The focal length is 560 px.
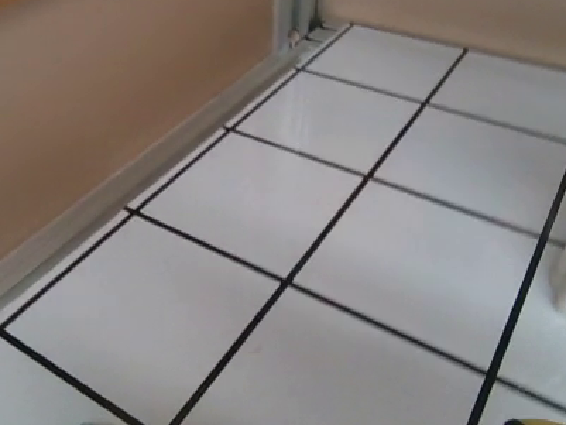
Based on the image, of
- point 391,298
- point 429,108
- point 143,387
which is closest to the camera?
point 143,387

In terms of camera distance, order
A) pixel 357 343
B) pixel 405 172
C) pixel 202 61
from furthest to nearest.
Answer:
pixel 202 61
pixel 405 172
pixel 357 343

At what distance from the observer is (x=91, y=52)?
1.124 ft

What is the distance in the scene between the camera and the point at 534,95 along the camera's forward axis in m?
0.425

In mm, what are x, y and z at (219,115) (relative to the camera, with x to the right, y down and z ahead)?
(-46, -70, 405)

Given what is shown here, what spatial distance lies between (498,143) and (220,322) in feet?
0.741

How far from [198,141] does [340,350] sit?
0.188m

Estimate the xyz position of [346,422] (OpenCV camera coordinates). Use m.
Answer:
(0.025, 0.084, 0.223)

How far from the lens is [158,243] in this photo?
0.969 feet

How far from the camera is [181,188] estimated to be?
13.03 inches

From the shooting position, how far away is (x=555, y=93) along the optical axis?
16.83 inches

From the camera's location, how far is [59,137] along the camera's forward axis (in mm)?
336

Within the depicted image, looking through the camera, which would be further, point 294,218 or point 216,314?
point 294,218

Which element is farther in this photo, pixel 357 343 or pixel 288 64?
pixel 288 64

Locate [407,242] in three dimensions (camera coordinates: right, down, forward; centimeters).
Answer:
(6.5, 1.6, 30.3)

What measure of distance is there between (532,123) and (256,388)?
275 mm

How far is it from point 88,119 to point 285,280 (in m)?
0.175

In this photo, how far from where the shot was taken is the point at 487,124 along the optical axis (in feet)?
1.289

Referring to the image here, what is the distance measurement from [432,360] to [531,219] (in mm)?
118

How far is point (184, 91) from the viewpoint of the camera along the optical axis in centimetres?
43.7

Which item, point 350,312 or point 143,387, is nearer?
point 143,387

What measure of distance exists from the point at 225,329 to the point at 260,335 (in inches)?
0.65

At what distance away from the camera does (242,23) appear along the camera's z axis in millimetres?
490
